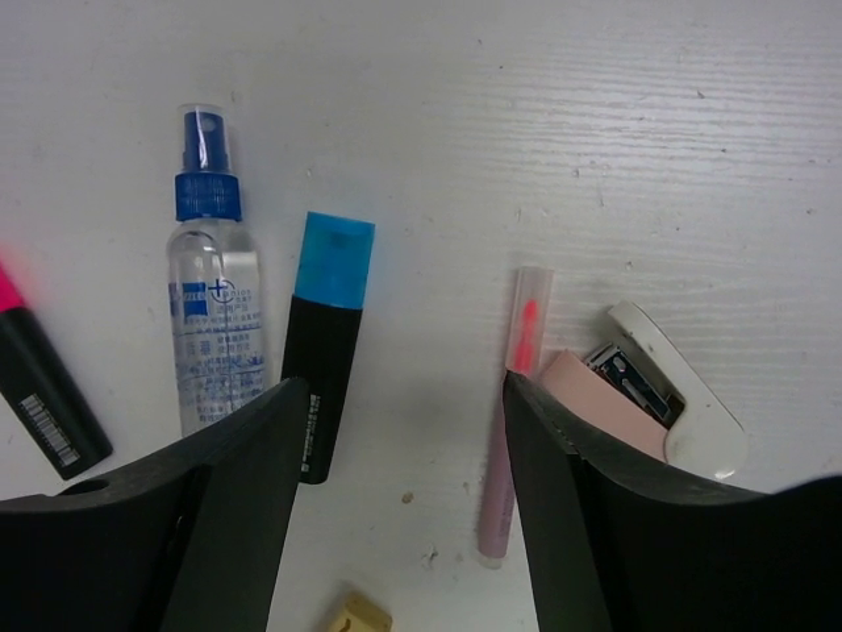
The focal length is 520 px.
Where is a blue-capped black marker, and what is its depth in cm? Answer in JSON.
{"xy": [325, 310], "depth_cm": 19.2}
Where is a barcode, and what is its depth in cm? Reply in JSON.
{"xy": [33, 407], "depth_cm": 21.1}
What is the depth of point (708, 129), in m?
0.183
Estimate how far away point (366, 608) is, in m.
0.216
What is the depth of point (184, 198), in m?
0.184
